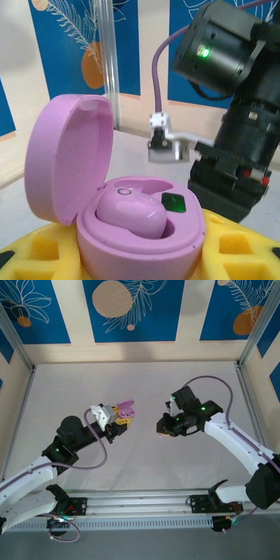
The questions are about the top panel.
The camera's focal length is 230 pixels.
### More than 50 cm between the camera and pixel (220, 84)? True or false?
false

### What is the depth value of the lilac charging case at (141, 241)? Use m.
around 0.057 m

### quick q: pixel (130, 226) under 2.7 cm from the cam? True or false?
false

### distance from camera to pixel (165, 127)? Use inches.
around 9.8 in

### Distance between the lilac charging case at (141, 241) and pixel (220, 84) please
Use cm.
around 18.6 cm

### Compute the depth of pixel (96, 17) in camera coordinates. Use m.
around 0.774 m

